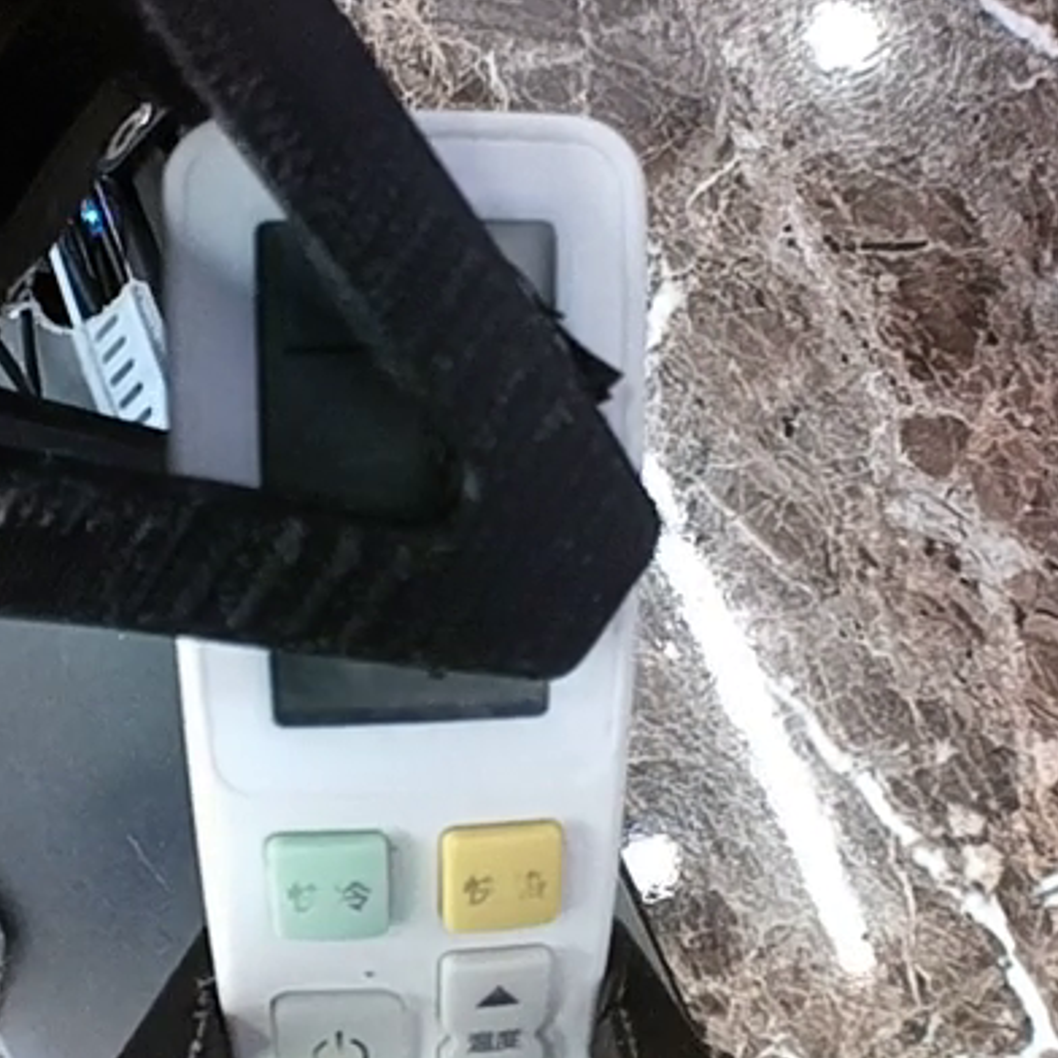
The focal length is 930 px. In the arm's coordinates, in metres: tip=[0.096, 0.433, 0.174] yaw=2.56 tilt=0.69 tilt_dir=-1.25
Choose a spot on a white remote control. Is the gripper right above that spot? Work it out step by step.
White remote control: pixel (406, 827)
Going straight down, the gripper lands at: (409, 963)
Gap right in the picture ~ 0.013 m
Gap up in the picture ~ 0.026 m
Picture right, in the arm's axes = (cos(yaw), sin(yaw)) = (cos(2.56), sin(2.56)) = (-0.836, 0.549)
Picture up, in the arm's axes = (-sin(yaw), cos(yaw)) = (-0.549, -0.836)
Move = gap right * picture right + gap up * picture up = 0.013 * (-0.836, 0.549) + 0.026 * (-0.549, -0.836) = (-0.025, -0.015) m
New position = tip + move = (0.096, 0.433) + (-0.025, -0.015) = (0.071, 0.418) m
Length of the move = sqrt((-0.025)**2 + (-0.015)**2) = 0.029 m
Lined up (within 0.02 m)? 0.029 >= 0.02, so no
